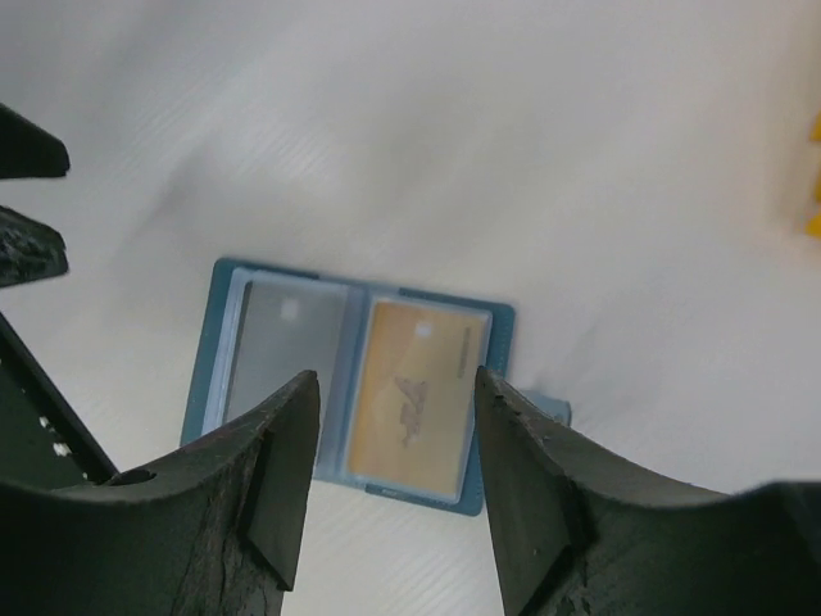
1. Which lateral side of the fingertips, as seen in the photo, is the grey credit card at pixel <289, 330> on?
Left.
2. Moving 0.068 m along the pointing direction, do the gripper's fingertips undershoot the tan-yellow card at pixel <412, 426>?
No.
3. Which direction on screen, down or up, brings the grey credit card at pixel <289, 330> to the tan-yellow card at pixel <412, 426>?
Down.
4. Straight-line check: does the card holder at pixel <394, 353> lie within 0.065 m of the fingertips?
No.
